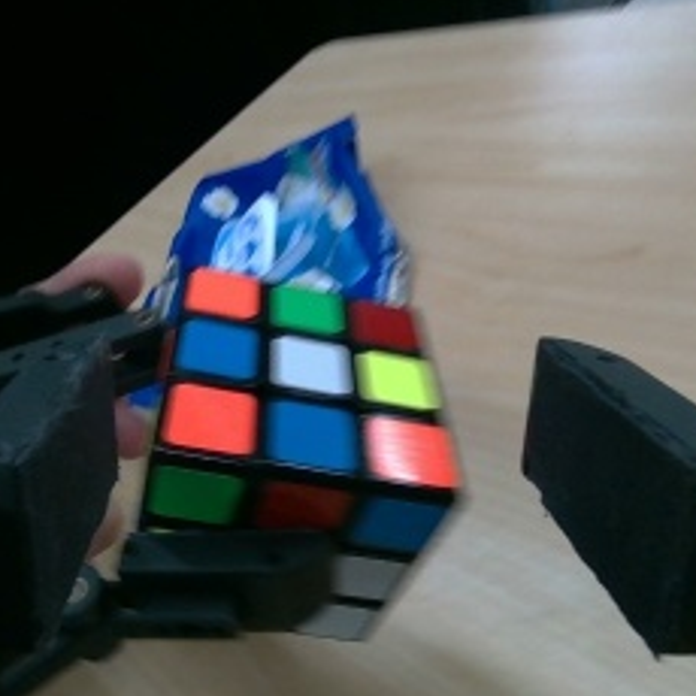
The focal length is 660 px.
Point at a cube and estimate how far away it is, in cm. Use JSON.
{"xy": [295, 416], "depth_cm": 12.5}
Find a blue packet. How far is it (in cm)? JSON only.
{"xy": [295, 225], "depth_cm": 34.7}
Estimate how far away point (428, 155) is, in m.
0.42
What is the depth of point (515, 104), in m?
0.42
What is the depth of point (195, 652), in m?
0.24
